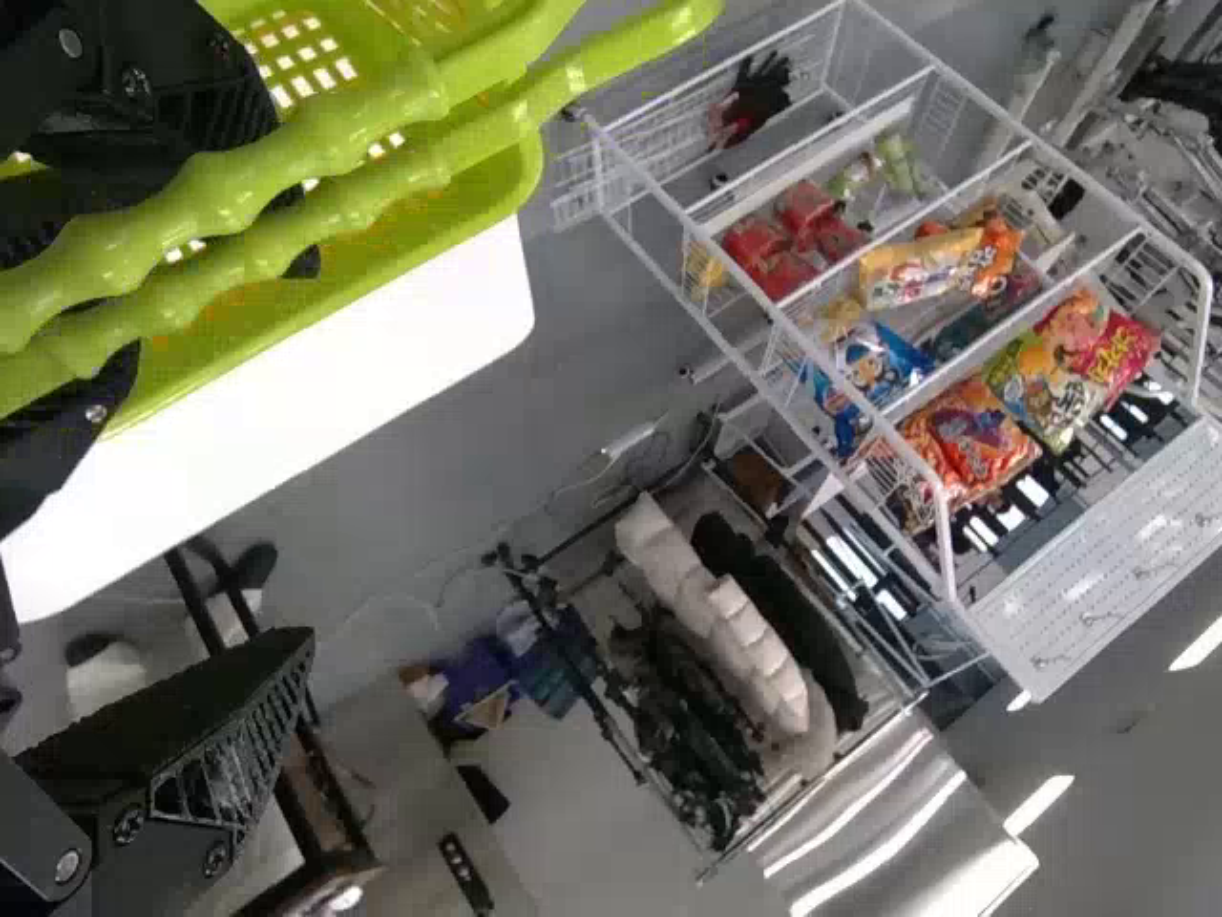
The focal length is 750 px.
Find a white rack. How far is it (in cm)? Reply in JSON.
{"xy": [638, 172], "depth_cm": 149.0}
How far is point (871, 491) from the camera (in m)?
1.506
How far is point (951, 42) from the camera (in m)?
2.330
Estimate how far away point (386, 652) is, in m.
3.352
